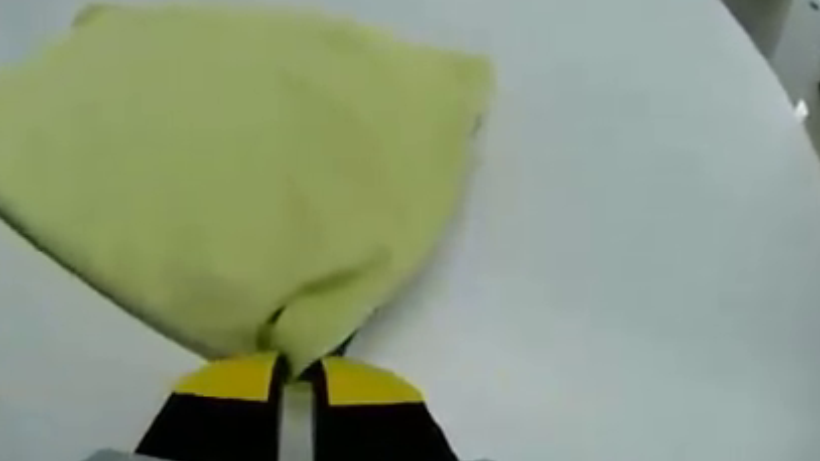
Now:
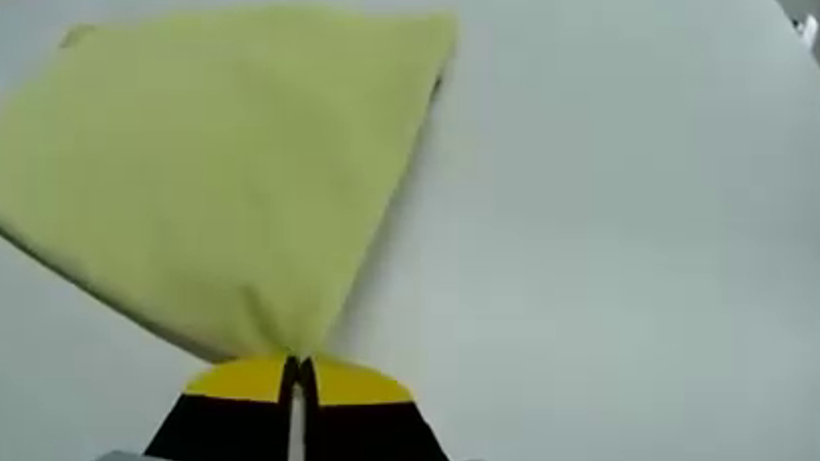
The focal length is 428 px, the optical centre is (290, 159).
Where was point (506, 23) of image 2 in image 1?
[541, 76]
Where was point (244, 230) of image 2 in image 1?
[282, 254]
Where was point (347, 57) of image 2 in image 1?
[389, 86]
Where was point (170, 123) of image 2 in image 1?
[197, 125]
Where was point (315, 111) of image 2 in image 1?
[358, 138]
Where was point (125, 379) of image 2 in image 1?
[132, 400]
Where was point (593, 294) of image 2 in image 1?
[613, 350]
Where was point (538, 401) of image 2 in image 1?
[562, 448]
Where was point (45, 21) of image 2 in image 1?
out of view
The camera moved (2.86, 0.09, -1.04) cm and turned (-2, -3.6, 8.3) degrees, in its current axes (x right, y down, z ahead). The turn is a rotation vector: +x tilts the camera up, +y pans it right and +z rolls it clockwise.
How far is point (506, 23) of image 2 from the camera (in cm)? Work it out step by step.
Match in image 1: (541, 76)
Lens distortion: too large to triangulate
Estimated depth ≈ 23.1 cm
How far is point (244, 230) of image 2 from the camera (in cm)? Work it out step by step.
Match in image 1: (282, 254)
Lens distortion: small
Corrected for the turn = (282, 254) rotated by (2, 3.6, -8.3) degrees = (321, 237)
Parallax in x = 321 - 244 = 77 px
Pixels from centre = 321 - 290 = 31 px
Depth = (focal length × move right - pixels from centre × move ahead) / parallax = (428 × 2.86 - 31 × (-1.04)) / 77 = (1224.08 - (-32.24)) / 77 = 1256.32 / 77 = 16.3 cm
